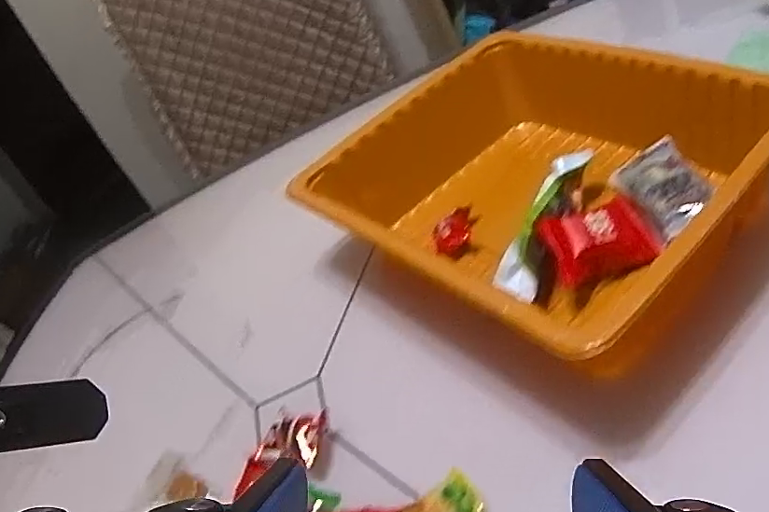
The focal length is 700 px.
The picture puts the orange plastic tray located at column 475, row 138 at a depth of 51.7 cm.
The picture puts the red candy located at column 599, row 243 at a depth of 36.8 cm.
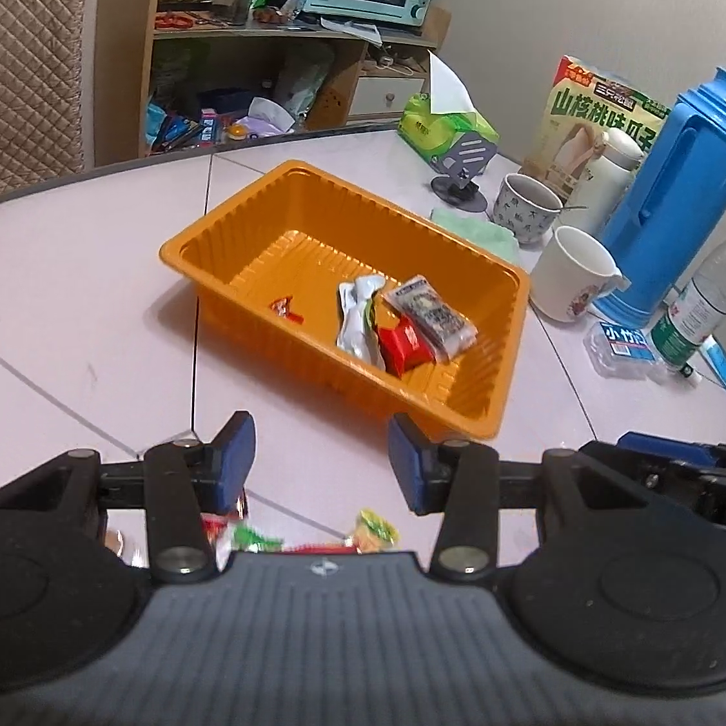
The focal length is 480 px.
The picture puts the orange tray located at column 298, row 233 at a depth of 51.0 cm.
